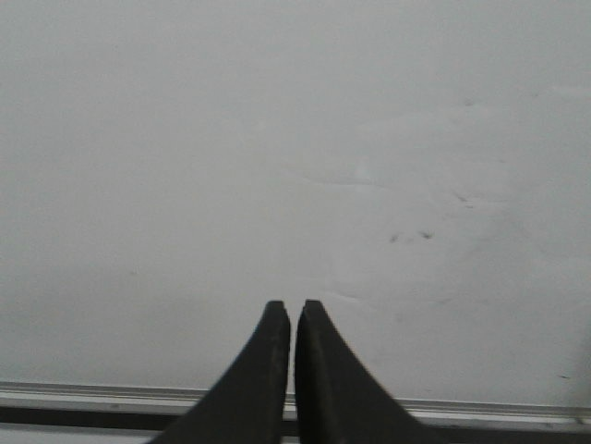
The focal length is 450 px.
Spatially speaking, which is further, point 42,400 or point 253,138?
point 42,400

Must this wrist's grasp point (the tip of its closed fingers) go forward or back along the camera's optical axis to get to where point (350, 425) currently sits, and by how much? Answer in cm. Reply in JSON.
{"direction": "back", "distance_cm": 5.1}

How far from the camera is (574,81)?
22.4 centimetres

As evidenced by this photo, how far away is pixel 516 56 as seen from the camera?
0.221m

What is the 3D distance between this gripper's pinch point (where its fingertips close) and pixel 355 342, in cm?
17.4

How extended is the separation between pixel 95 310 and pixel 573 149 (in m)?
0.282

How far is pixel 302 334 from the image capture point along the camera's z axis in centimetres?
9.5

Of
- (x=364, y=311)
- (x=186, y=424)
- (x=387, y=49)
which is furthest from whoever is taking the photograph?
(x=364, y=311)

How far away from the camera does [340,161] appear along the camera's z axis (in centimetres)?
24.1

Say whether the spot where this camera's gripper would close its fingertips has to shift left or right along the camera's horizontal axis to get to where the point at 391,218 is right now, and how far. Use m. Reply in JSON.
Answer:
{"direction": "right", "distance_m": 0.053}

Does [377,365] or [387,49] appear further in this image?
[377,365]

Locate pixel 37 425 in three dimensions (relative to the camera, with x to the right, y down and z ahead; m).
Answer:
(-0.168, 0.144, 0.298)

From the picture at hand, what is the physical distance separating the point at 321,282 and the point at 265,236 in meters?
0.043

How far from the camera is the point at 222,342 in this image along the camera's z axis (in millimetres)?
282

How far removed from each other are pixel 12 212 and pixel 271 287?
0.150m

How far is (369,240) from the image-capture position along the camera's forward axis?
10.05 inches

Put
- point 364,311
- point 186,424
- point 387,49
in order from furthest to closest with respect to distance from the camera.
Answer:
point 364,311, point 387,49, point 186,424

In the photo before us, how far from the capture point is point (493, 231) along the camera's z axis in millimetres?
251

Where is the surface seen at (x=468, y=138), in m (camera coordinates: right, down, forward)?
(0.089, -0.033, 0.235)

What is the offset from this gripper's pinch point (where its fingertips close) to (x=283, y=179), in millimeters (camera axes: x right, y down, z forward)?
(-6, -46, 129)

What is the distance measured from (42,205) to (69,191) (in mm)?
18

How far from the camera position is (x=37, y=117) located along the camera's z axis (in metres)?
0.236

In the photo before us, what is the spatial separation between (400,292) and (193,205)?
0.422ft

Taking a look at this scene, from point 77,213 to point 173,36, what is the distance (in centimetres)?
11.1

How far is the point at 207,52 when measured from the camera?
223 mm

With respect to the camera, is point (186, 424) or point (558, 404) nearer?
point (186, 424)

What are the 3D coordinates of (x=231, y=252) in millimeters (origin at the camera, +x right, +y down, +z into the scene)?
(-37, 28, 262)
